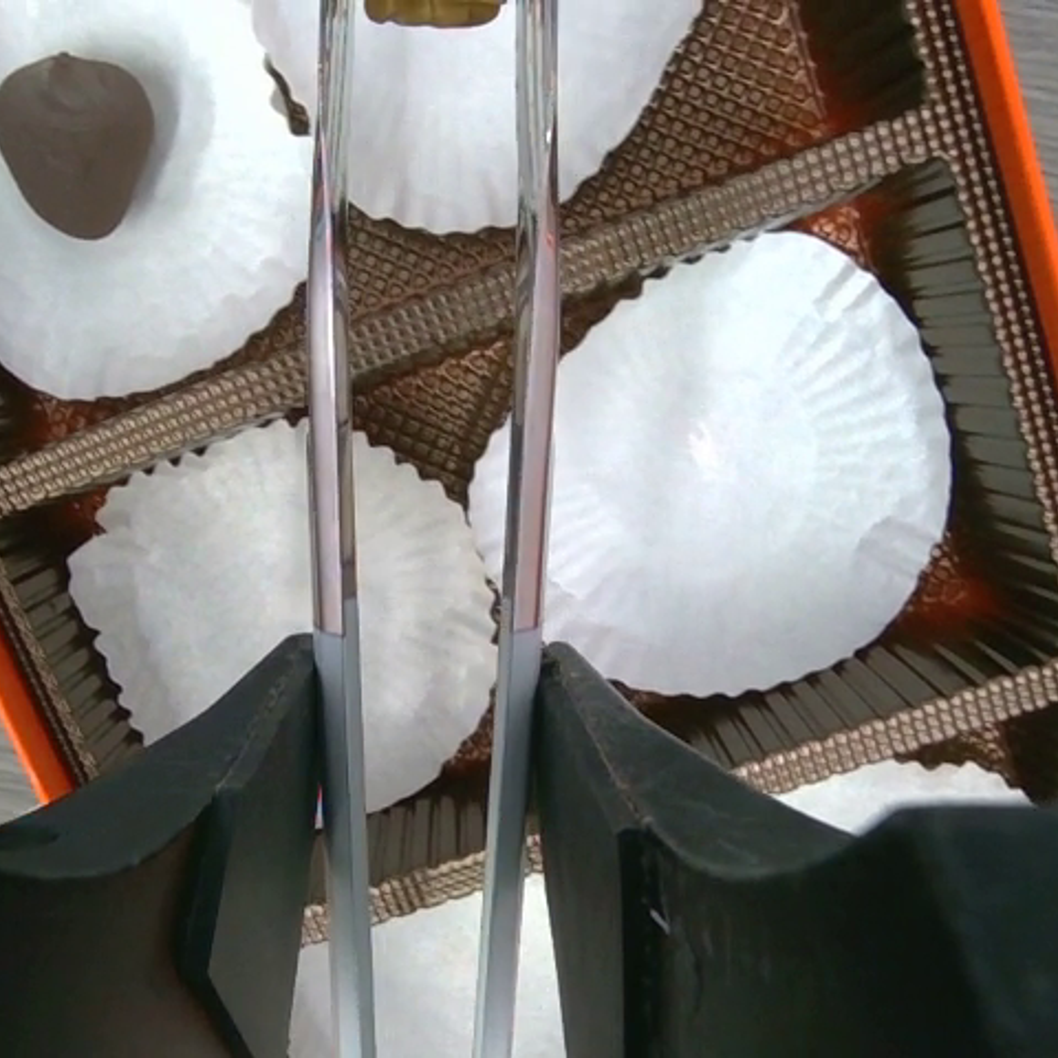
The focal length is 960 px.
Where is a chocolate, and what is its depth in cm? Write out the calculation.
Location: (73, 115)
Opposite edges: (39, 215), (95, 59)
Apparent size = sqrt((95 - 39)^2 + (215 - 59)^2) = 166 px
Actual size ≈ 3.2 cm
Distance from the camera = focal length * actual size / apparent size = 960 * 3.2 / 166 = 18.5 cm
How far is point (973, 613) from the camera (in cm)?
20.4
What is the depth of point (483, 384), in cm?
20.5
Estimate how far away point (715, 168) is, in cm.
19.7
